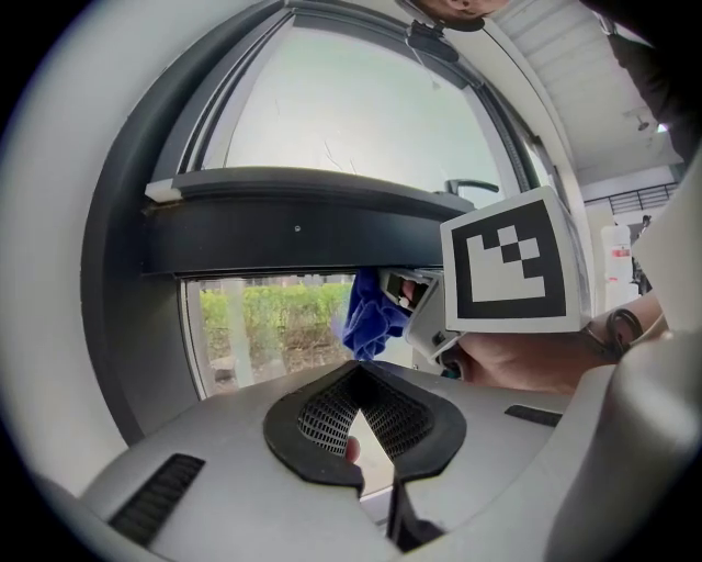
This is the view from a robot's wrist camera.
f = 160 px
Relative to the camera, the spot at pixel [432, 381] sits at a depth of 3 in.
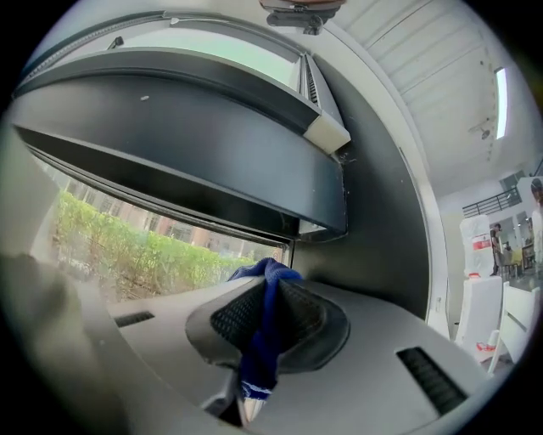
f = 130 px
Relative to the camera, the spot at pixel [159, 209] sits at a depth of 4 in.
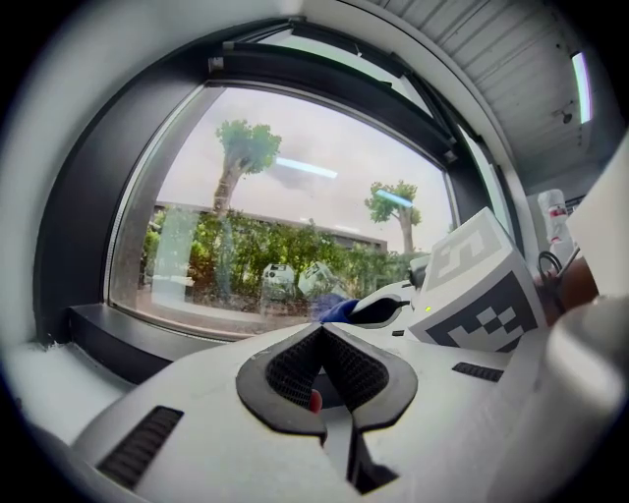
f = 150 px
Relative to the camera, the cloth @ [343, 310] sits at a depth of 7 in.
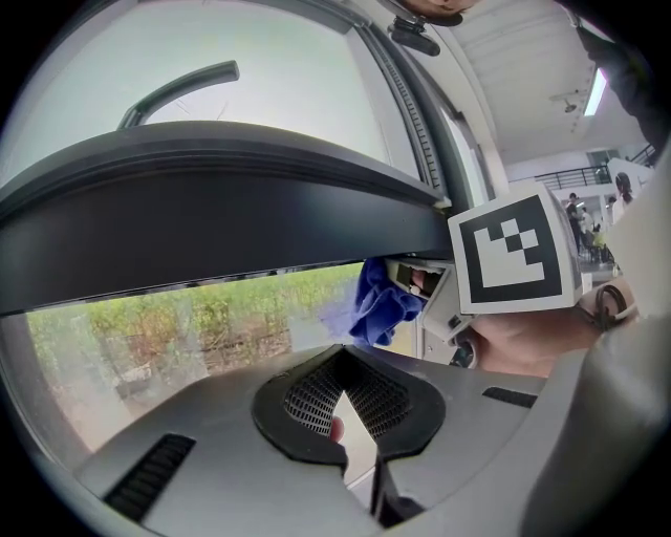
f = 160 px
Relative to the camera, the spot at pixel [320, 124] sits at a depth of 8 in.
